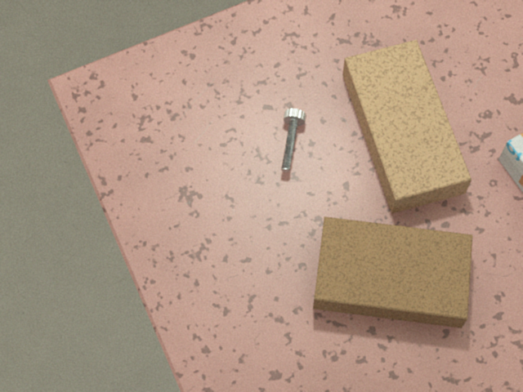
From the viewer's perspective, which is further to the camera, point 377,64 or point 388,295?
point 377,64

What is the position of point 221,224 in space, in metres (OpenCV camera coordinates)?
(-0.025, 0.018, 0.623)

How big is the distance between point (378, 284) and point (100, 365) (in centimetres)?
85.9

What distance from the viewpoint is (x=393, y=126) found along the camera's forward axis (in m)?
0.620

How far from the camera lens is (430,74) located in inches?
24.98

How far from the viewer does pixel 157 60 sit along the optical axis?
668 millimetres

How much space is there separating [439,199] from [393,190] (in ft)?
0.123

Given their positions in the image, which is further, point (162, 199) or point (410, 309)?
point (162, 199)

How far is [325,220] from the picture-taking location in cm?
60.0

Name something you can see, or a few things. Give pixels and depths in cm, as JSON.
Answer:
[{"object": "box", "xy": [405, 126], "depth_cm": 62.0}]

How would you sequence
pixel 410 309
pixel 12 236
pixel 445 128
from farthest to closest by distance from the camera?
1. pixel 12 236
2. pixel 445 128
3. pixel 410 309

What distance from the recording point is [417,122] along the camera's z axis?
24.45 inches

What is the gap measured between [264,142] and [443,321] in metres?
0.162

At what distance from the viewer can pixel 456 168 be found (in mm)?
609

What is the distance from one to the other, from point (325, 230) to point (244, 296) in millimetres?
64

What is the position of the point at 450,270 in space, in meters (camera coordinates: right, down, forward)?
(0.112, 0.044, 0.586)

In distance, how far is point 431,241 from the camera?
0.594 m

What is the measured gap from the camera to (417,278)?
1.919 ft
